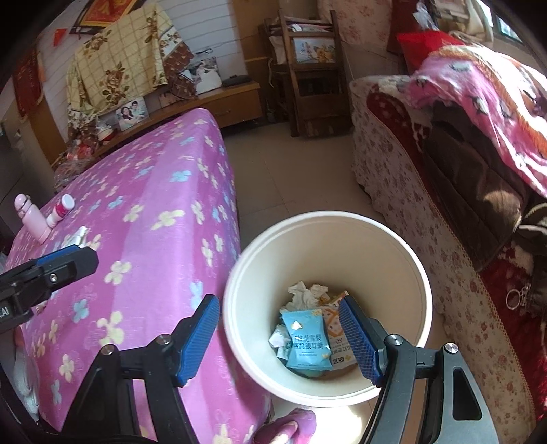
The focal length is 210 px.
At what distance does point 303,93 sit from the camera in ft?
3.568

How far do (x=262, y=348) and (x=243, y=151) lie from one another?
47.60 inches

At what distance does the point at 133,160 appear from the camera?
425 millimetres

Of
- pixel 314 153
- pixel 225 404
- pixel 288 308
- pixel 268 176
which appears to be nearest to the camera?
pixel 225 404

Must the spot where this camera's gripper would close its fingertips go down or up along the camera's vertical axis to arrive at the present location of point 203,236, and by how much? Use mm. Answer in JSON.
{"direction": "up", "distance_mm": 43}

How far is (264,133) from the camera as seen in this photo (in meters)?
1.394

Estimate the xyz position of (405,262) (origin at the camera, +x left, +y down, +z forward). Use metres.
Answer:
(-0.178, 0.029, 0.252)

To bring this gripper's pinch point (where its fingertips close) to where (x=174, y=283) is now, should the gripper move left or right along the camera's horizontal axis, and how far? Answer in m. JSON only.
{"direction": "left", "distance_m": 0.098}

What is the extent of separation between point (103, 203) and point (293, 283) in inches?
16.99

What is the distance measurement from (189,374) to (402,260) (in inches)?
11.22

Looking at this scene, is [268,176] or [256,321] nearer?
[256,321]

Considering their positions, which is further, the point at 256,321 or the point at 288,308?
the point at 288,308

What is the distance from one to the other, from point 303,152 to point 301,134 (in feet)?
0.615

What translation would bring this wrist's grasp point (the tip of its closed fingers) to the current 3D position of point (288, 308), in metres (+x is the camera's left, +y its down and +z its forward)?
(-0.022, 0.103, 0.291)

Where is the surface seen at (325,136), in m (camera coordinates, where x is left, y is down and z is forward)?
(-0.317, -0.686, 1.239)

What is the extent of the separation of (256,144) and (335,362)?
4.290ft

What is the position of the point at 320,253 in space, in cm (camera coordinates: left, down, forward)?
(-7.5, 2.1, 35.6)

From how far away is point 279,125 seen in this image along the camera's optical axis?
1459 mm

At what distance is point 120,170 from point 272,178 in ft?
2.360

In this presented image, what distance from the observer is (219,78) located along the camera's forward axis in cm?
117.8

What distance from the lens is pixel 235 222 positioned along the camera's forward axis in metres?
0.596

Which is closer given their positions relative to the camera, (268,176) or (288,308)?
(288,308)

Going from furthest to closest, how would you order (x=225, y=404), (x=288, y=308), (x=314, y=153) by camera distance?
(x=314, y=153) > (x=288, y=308) > (x=225, y=404)

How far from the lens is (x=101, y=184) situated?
1.282ft

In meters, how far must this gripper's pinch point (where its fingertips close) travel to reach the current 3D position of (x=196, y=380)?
0.103

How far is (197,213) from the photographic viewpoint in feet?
0.926

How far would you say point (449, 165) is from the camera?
0.273m
